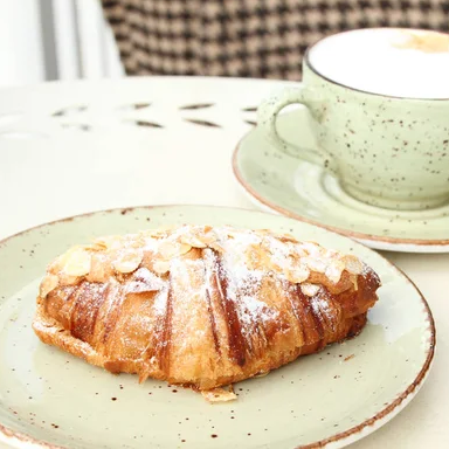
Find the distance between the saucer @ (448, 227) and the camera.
64.9 cm.
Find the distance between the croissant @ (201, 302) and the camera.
51.9 cm.
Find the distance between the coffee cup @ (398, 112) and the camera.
63.1 cm.
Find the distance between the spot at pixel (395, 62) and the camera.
66.7 cm.
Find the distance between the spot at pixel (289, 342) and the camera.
52.5 cm.
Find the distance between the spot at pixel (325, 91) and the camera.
64.7 cm.
